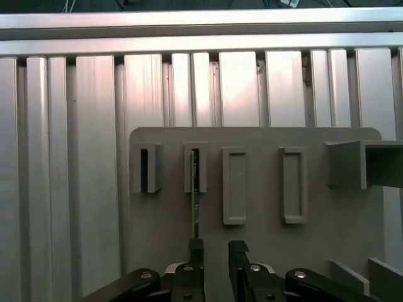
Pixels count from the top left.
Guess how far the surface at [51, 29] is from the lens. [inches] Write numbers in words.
eight inches
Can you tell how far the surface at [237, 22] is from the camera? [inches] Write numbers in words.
eight inches
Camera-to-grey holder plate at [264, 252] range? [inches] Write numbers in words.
eight inches
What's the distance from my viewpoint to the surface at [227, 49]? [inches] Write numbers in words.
eight inches
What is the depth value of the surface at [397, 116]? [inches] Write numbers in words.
nine inches
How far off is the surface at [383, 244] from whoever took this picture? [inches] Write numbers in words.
eight inches
